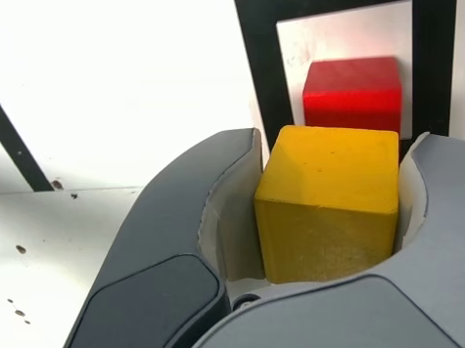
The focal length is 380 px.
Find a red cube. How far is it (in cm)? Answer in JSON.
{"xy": [348, 93], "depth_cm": 15.5}
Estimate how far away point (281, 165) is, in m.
0.120
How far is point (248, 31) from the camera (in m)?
0.188
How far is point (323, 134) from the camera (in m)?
0.130
